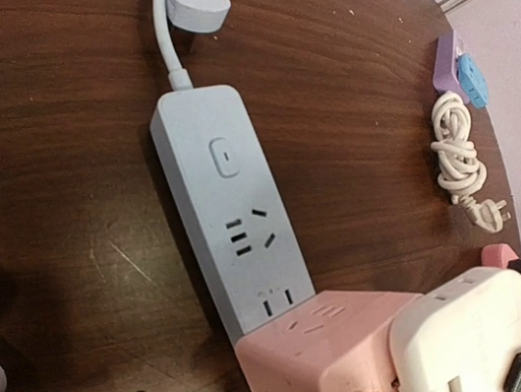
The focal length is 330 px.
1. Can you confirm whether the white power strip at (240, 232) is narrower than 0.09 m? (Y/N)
Y.
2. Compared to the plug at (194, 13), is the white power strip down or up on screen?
Down.
